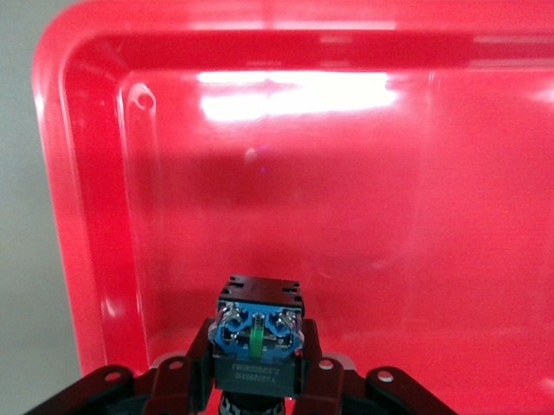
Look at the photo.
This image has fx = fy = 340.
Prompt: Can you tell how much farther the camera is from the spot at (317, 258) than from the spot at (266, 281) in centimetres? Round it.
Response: 3

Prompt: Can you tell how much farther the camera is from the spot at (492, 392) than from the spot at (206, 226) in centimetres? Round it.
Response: 3

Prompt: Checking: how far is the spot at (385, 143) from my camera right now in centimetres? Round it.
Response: 18

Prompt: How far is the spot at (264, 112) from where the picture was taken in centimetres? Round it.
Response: 17

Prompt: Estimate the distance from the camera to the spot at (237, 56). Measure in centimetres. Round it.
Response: 16

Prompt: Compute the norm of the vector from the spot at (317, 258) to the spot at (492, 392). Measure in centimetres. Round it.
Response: 15

